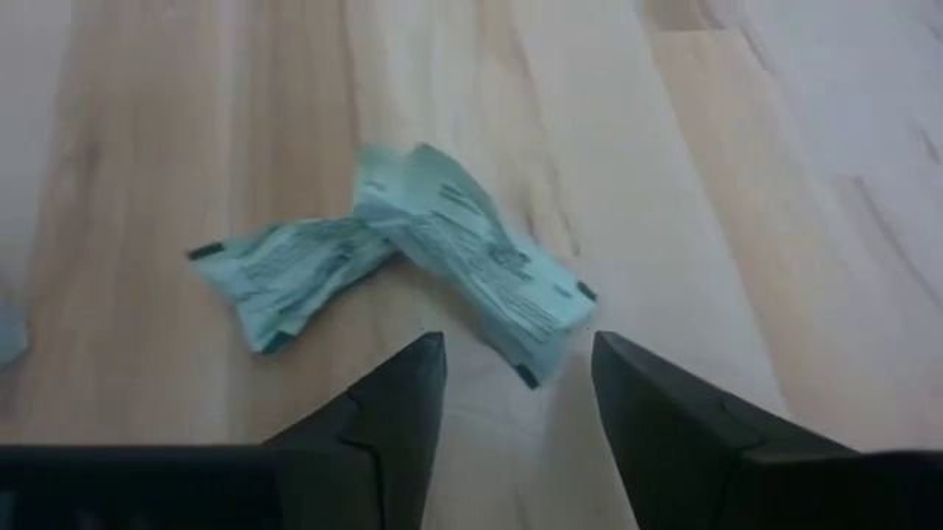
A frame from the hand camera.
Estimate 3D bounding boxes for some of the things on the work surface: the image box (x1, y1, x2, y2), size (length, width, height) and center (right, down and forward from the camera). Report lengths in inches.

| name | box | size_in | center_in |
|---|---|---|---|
| light green paper packet | [352, 144, 595, 387] | [2.6, 1.0, 0.8] | [-0.1, -0.1, 4.4] |

